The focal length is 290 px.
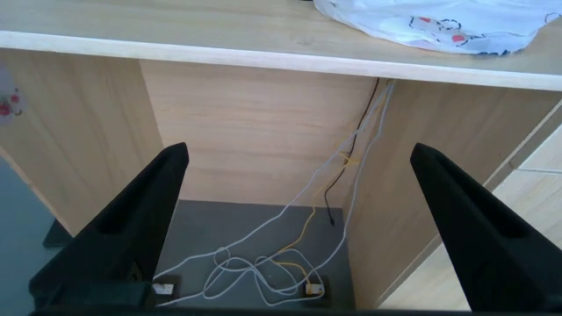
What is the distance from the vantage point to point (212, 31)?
0.36m

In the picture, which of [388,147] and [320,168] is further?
[320,168]

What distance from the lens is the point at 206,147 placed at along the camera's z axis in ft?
3.67

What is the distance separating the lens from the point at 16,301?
3.462 ft

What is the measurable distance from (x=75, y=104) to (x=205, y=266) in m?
0.77

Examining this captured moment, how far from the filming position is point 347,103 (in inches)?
37.99

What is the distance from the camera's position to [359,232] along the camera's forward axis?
111.3 cm

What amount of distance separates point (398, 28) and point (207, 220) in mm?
1111

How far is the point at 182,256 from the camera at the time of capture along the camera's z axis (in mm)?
1186

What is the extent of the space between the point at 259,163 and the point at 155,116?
1.356 feet

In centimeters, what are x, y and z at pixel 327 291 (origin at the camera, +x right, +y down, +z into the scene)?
(17.8, 47.7, 114.0)

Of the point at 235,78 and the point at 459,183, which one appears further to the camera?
the point at 235,78

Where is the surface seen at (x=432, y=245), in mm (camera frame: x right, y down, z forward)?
(336, 174, 663)

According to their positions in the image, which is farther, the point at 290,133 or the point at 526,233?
the point at 290,133

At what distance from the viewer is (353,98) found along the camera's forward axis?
3.117 feet

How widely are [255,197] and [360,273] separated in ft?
1.74

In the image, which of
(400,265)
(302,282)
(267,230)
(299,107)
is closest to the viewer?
(400,265)

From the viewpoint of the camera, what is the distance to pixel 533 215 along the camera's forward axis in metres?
0.56

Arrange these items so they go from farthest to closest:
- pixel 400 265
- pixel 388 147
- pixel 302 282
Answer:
pixel 302 282, pixel 388 147, pixel 400 265

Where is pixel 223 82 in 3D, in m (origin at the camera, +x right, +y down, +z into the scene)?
(-0.180, -0.262, 0.923)

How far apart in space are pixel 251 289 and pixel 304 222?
35.5 cm

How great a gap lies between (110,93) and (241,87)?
363mm

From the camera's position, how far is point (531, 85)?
0.35 meters
